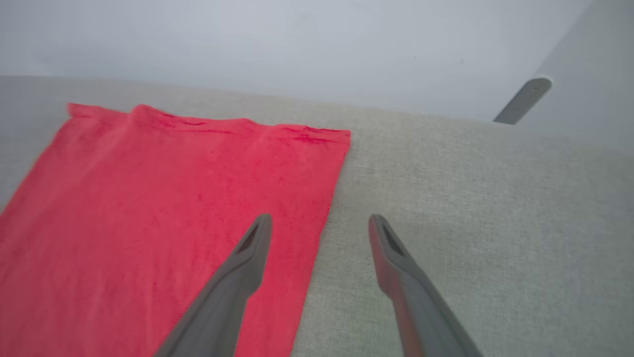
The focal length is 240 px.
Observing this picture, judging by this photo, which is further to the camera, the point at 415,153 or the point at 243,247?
the point at 415,153

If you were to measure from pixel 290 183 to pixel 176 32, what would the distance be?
0.34 m

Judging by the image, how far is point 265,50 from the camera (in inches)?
14.86

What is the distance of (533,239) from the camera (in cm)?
20.1

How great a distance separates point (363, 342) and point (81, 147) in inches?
13.87

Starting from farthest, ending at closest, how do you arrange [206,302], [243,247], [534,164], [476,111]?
[476,111] → [534,164] → [243,247] → [206,302]

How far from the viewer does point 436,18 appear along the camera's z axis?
28.7 cm

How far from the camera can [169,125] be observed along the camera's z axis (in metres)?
0.27

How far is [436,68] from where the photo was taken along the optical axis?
0.35 metres

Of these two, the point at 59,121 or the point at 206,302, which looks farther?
the point at 59,121

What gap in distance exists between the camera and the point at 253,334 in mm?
178

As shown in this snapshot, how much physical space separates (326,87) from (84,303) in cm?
40.9

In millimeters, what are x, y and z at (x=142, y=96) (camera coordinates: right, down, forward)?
(-219, -103, 302)

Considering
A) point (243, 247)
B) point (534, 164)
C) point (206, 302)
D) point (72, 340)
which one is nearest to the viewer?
point (206, 302)

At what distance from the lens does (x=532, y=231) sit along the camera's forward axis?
204 millimetres

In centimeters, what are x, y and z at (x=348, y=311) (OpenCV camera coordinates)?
(2.5, 10.1, 18.5)

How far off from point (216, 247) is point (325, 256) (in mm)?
94

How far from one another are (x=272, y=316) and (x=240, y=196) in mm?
105

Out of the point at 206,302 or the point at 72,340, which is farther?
the point at 72,340

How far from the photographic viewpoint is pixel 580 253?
195 mm

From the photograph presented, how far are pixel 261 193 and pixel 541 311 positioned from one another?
24.7 cm

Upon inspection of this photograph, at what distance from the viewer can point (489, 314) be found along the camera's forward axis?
7.05 inches

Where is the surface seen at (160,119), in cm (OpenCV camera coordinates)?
(-18.0, -6.8, 27.8)
